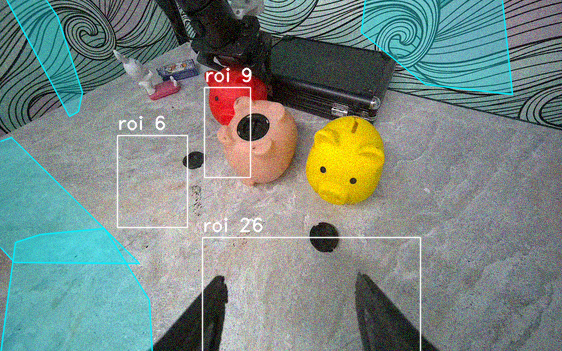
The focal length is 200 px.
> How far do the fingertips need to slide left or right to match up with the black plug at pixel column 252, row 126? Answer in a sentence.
The left/right displacement of the black plug at pixel column 252, row 126 relative to the tool tip is 2 inches to the left.
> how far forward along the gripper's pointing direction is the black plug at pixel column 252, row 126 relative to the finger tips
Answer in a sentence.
Moving straight along its axis, the tool tip reaches the level of the black plug at pixel column 252, row 126 after 8 inches.
